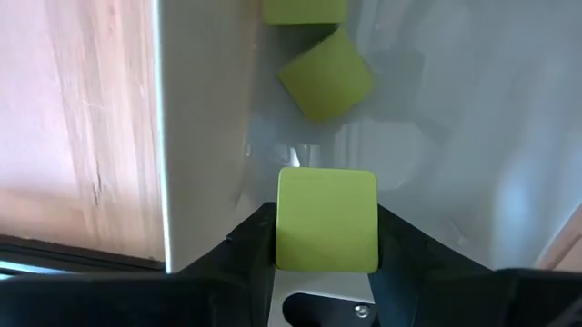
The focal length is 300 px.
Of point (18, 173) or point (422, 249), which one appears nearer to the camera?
point (422, 249)

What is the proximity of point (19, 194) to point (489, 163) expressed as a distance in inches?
11.03

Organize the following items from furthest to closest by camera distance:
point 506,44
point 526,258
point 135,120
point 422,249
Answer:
point 526,258
point 135,120
point 506,44
point 422,249

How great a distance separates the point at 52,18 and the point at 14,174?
0.334 ft

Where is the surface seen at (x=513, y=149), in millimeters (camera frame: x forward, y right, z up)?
(154, 116, 9)

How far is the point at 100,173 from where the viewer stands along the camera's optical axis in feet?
0.57

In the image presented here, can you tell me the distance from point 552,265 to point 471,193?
0.09 meters

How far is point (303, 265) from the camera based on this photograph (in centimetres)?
8.3

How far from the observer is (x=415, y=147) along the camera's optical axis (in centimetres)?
15.7

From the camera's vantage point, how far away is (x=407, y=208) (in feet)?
0.57

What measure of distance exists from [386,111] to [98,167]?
16.6 centimetres

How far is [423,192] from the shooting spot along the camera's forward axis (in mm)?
168

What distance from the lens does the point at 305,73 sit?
122 mm

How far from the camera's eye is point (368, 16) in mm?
130

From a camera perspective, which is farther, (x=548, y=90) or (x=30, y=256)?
(x=30, y=256)

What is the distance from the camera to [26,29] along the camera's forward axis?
139 millimetres

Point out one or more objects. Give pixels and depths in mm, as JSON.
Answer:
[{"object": "yellow-green block", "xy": [326, 221], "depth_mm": 85}]

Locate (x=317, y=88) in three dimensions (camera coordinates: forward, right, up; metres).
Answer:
(0.125, 0.011, 0.033)
